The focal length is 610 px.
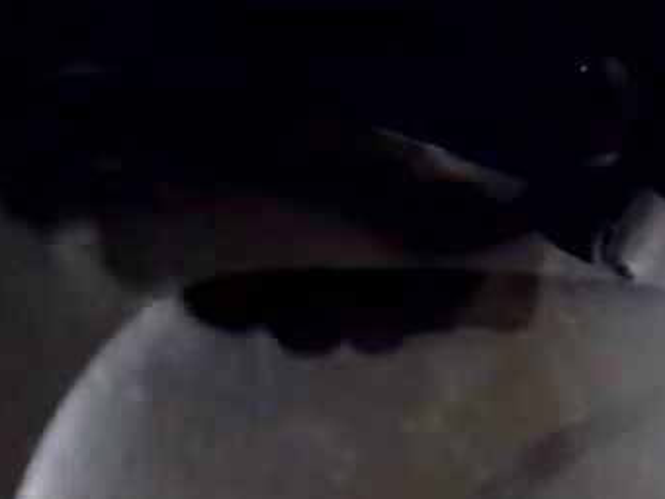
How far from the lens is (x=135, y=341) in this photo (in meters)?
0.10

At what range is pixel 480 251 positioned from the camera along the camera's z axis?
0.11 meters

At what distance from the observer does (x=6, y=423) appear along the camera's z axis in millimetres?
86

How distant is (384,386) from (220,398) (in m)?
0.03

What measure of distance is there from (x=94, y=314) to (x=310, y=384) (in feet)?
0.11

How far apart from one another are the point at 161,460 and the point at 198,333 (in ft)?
0.07

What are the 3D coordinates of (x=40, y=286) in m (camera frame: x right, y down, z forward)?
(-0.042, 0.006, 0.096)

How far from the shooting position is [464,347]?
10.4cm

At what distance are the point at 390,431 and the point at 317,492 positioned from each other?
1.5cm

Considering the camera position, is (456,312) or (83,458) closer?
(83,458)

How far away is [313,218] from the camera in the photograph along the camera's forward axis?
0.11 m

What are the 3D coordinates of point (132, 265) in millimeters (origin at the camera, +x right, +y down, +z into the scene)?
(-31, 3, 101)

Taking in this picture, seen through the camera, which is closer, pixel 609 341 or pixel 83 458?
pixel 83 458

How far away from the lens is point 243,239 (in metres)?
0.10

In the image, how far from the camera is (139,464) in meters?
0.09

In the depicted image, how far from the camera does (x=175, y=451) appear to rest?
0.09 m

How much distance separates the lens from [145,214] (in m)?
0.10

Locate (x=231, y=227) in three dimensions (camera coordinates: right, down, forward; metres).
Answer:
(-0.017, -0.003, 0.106)

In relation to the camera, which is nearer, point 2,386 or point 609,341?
point 2,386

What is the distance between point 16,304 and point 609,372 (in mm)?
98

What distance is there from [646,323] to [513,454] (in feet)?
0.13
